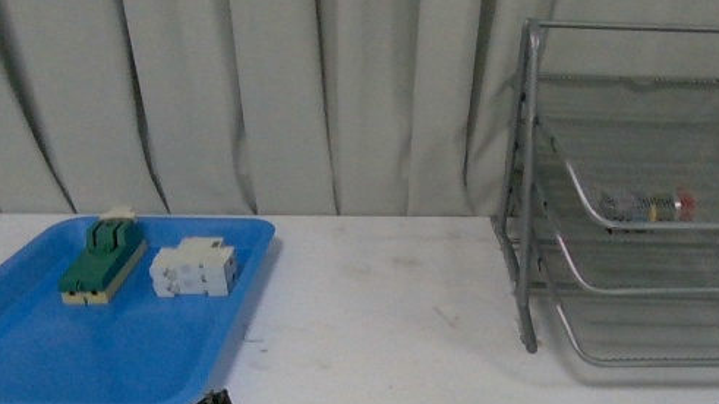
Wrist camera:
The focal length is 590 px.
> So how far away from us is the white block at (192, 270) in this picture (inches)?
Roughly 23in.
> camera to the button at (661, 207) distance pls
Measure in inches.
Roughly 20in.
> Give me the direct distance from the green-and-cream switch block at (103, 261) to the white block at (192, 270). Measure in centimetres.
Roughly 10cm.
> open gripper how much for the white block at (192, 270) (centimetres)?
Roughly 8cm.
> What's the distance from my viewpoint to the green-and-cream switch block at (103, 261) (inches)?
Roughly 24in.
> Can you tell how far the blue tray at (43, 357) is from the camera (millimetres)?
Roughly 525mm.
